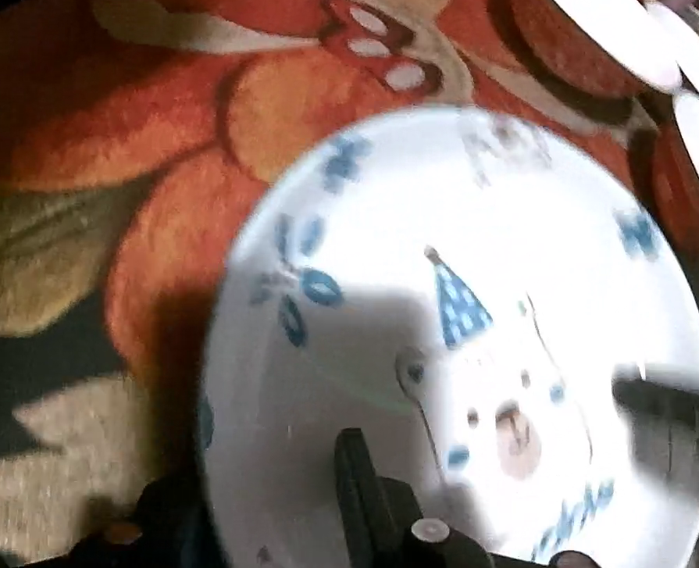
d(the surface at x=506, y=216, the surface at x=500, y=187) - 0.9 cm.
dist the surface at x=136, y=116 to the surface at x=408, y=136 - 9.3 cm.
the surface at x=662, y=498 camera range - 14.4 cm.
